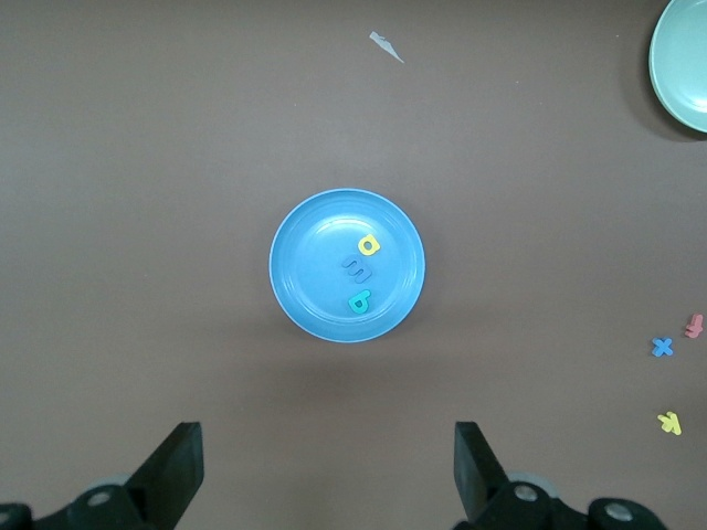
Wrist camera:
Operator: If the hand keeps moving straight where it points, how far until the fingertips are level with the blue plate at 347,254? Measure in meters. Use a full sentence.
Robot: Along the tool axis, the blue plate at 347,254 sits beyond the tool tip by 0.400 m.
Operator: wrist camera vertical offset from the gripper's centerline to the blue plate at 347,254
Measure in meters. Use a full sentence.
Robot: To line the gripper up with the blue plate at 347,254 in its own frame, it must move 0.047 m up.
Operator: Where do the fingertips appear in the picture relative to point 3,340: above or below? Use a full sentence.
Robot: In the picture, the fingertips are below point 3,340.
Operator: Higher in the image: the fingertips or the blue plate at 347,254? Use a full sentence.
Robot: In the image, the blue plate at 347,254 appears higher than the fingertips.
